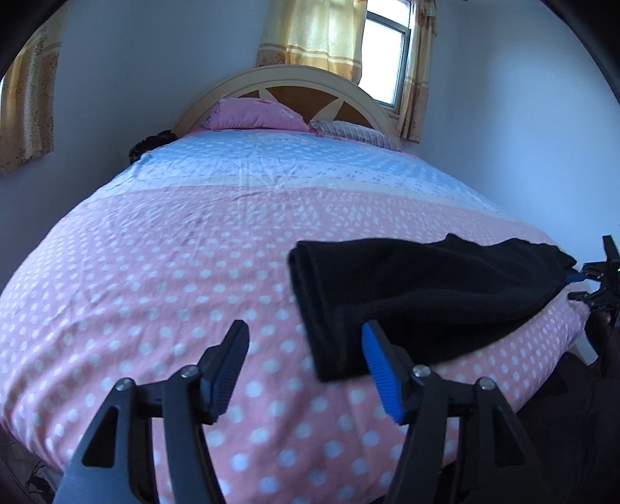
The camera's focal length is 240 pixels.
### What is the distance between the camera and the point at (411, 114)? I need it in centimeters.
~165.4 cm

### Find the curved headboard. Give the pixel, then the depth in centimeters.
(294, 78), 137.3 cm

### Looking at this photo, what's the depth of the point at (309, 157)? I need it in centimeters.
~66.0 cm

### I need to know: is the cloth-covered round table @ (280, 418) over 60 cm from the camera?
can't see any cloth-covered round table

